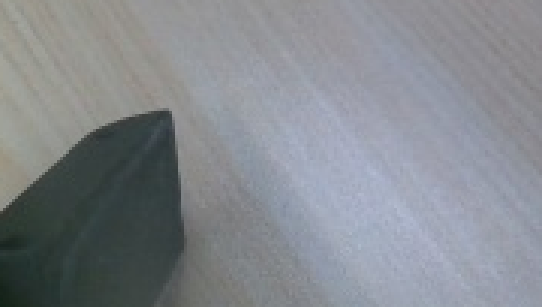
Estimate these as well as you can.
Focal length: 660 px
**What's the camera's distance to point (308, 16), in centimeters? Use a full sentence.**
Point (308, 16) appears at a camera distance of 12.3 centimeters.

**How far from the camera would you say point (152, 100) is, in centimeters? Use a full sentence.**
From where the picture was taken, point (152, 100) is about 12.0 centimeters away.

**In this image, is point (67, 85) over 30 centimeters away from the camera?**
No

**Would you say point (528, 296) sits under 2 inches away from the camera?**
No

